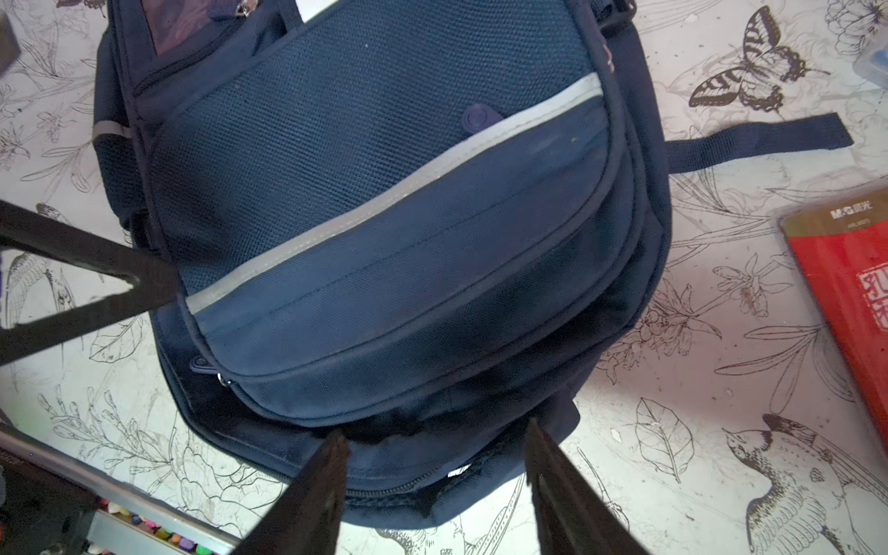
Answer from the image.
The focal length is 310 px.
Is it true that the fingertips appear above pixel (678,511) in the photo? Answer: yes
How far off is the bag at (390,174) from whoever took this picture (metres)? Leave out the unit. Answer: 0.139
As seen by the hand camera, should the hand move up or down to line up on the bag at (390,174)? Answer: up
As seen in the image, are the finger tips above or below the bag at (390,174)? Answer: below
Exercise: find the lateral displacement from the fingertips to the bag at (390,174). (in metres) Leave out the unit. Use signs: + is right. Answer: -0.018
